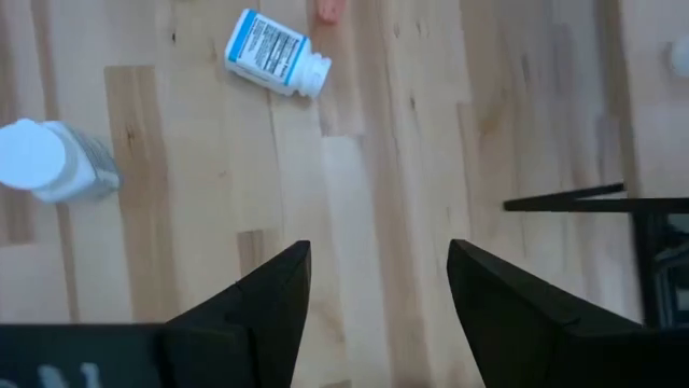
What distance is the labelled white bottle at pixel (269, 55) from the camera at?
11.3 in

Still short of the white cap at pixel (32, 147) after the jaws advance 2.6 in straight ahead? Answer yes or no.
yes

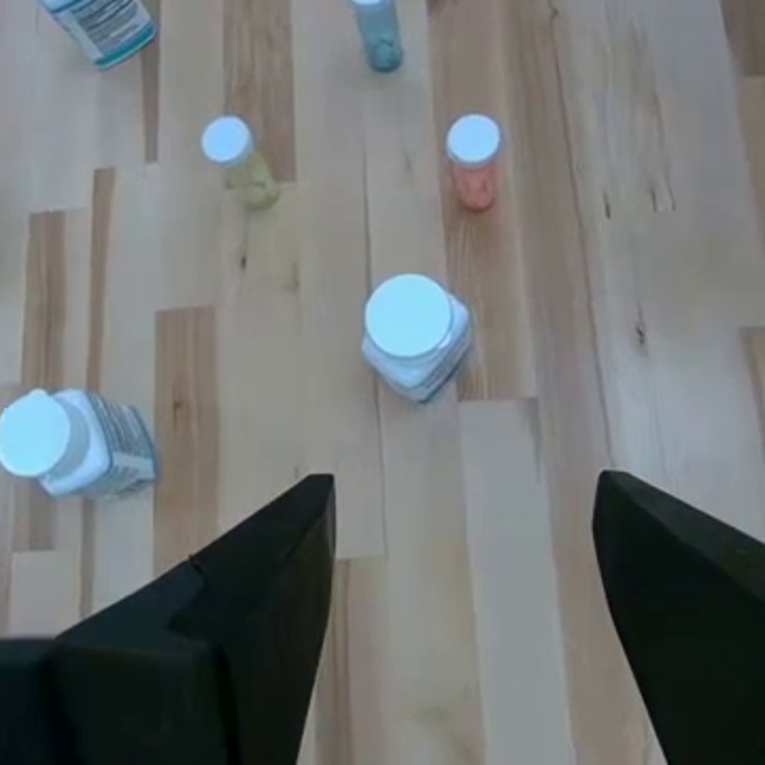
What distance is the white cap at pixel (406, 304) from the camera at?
12.2 in

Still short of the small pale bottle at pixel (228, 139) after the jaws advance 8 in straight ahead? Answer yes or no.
yes

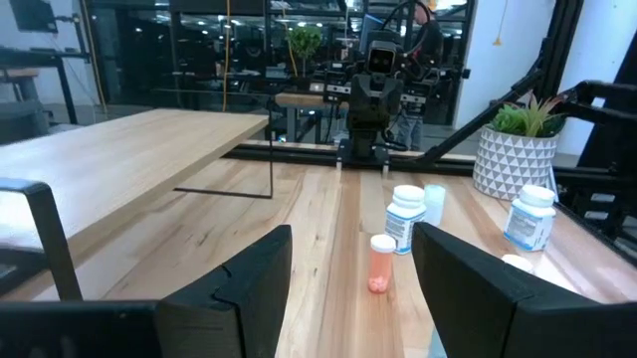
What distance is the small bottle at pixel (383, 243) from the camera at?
13.4 in

